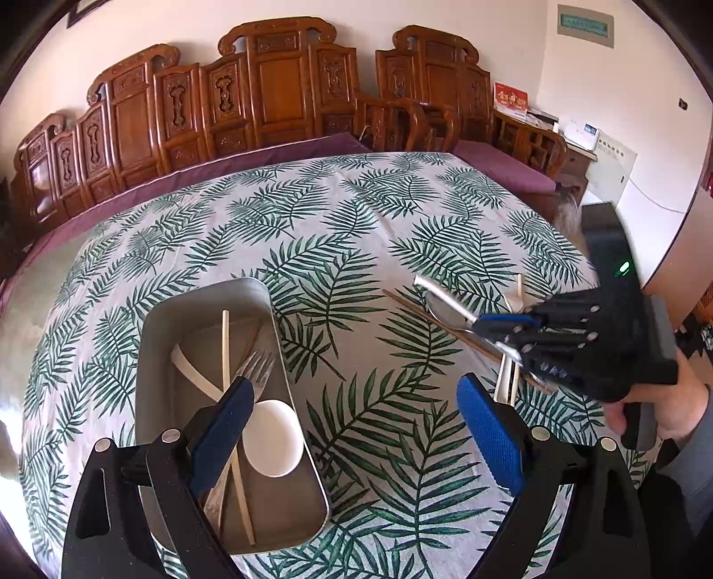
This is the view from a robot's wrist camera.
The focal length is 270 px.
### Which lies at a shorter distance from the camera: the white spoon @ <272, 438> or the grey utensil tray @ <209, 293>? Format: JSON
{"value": "white spoon"}

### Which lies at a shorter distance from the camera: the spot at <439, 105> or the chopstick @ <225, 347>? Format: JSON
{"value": "chopstick @ <225, 347>"}

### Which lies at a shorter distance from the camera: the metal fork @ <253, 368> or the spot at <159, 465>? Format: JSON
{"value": "spot at <159, 465>"}

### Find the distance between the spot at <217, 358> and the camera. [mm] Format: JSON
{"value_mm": 228}

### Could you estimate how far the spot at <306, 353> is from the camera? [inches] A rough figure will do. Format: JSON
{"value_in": 9}

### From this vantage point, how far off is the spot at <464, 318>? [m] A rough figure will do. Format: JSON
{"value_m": 0.27}

